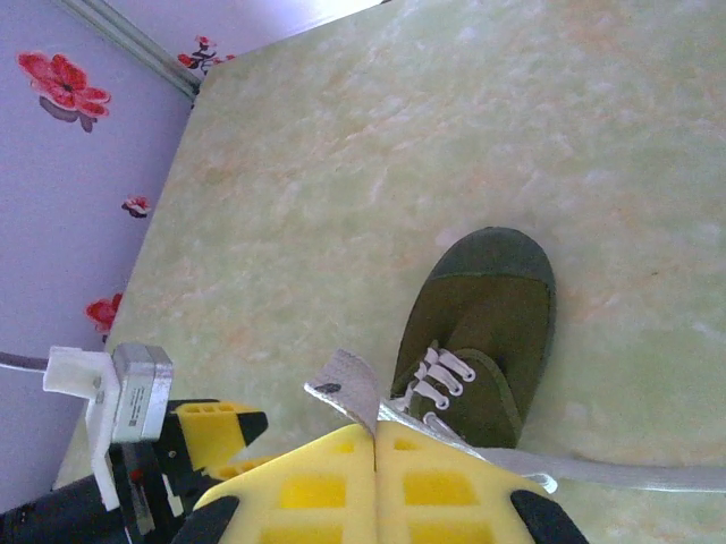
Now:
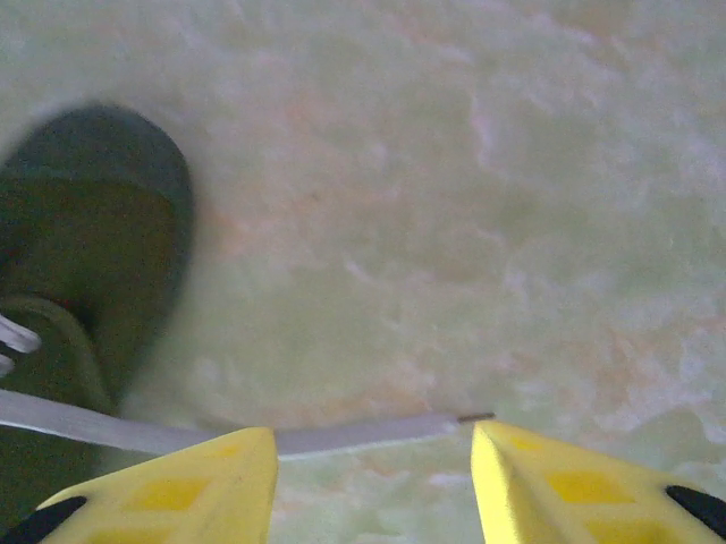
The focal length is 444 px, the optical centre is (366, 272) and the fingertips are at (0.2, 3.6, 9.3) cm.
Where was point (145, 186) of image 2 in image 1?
[529, 275]
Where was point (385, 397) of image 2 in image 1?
out of view
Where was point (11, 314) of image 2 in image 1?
[459, 357]
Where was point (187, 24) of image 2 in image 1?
[531, 166]
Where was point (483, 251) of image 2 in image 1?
out of view
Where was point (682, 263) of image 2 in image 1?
out of view
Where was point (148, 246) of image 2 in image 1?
[535, 315]
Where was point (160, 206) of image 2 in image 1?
[540, 288]
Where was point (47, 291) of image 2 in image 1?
[476, 346]
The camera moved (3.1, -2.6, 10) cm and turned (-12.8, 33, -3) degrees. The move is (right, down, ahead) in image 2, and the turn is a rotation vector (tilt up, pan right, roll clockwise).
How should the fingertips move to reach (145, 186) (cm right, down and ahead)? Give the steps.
Match in image 1: (529, 275)
Lens distortion: small
With the camera's turn undone = (529, 275) rotated by (12.8, -33, 3) degrees = (267, 175)
Shift in x = 267 − 145 = 122 px
Pixels from centre = 267 − 366 = -99 px
Depth = (focal length × move right − pixels from centre × move ahead) / shift = (444 × 3.1 − (-99) × 10) / 122 = (1376.4 − (-990)) / 122 = 2366.4 / 122 = 19.4 cm
Right of the camera = (x − centre x) × depth / focal length = (145 − 366) × 19.4 / 444 = -9.7 cm
Down from the camera = (y − centre y) × depth / focal length = (186 − 272) × 19.4 / 444 = -3.8 cm
Offset = (right, down, depth) − fingertips = (-9.7, -3.8, 19.4) − (0.2, 3.6, 9.3) = (-9.9, -7.4, 10.1) cm
Between the fingers? no
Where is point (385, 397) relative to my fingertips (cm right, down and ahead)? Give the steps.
Match in image 1: out of view, so can't triangulate
Depth ≈ 21.3 cm
Right of the camera = (x − centre x) × depth / focal length = (385 − 366) × 21.3 / 444 = 0.9 cm
Down from the camera = (y − centre y) × depth / focal length = (397 − 272) × 21.3 / 444 = 6.0 cm
Offset = (right, down, depth) − fingertips = (0.9, 6.0, 21.3) − (0.2, 3.6, 9.3) = (0.7, 2.4, 12.0) cm
Between the fingers? no
